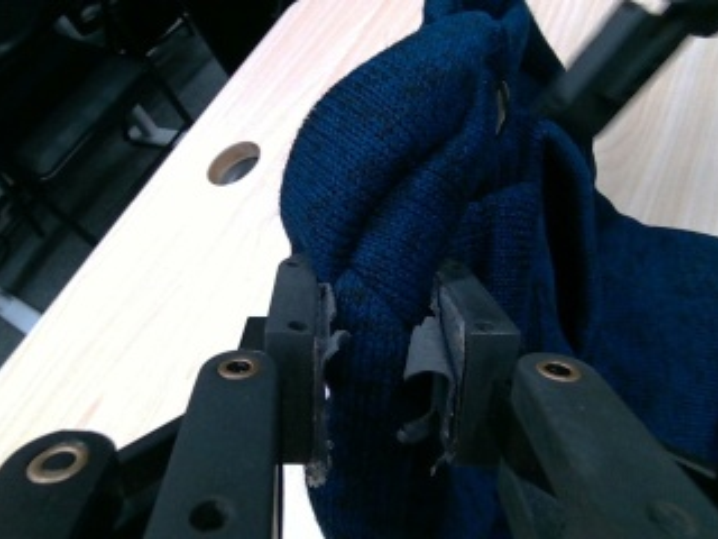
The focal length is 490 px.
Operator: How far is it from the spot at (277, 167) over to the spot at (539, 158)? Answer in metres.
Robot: Just about 0.280 m.
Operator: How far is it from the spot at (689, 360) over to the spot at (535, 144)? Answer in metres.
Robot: Just about 0.138 m.
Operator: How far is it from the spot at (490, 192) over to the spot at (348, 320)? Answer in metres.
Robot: Just about 0.042 m.
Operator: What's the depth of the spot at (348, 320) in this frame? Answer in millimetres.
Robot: Estimated at 94 mm.
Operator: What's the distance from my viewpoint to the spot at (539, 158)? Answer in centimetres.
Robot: Maybe 12.2 cm.
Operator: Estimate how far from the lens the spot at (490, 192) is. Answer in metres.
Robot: 0.107 m.
